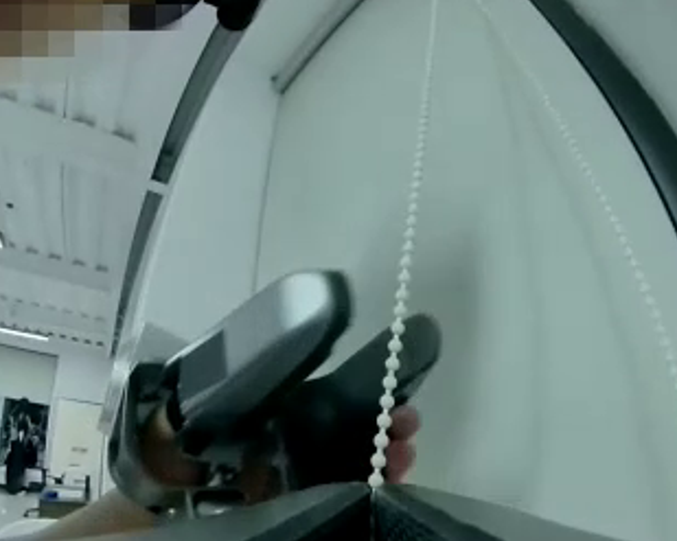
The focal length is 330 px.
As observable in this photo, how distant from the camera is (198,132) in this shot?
88.8cm

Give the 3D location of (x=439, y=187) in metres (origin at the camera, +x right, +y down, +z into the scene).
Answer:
(0.125, -0.108, 0.408)

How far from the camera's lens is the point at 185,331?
66.9cm

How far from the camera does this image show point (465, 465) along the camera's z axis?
0.260 meters

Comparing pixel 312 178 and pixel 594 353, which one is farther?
pixel 312 178

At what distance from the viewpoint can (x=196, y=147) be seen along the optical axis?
86.4 centimetres

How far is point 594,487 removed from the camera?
6.68 inches

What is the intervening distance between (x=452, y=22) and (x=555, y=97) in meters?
0.309

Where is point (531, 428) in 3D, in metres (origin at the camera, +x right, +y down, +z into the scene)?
(0.161, 0.129, 0.228)

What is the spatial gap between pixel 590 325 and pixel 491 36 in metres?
0.435

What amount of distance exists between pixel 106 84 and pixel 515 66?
6.099 ft

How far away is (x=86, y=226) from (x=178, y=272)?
2.460 metres

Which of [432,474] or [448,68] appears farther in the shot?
[448,68]

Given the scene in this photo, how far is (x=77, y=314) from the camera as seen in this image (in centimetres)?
419.2

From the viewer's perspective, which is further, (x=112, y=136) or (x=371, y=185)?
(x=112, y=136)

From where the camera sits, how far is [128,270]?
2.719m

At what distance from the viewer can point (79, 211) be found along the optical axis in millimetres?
2262
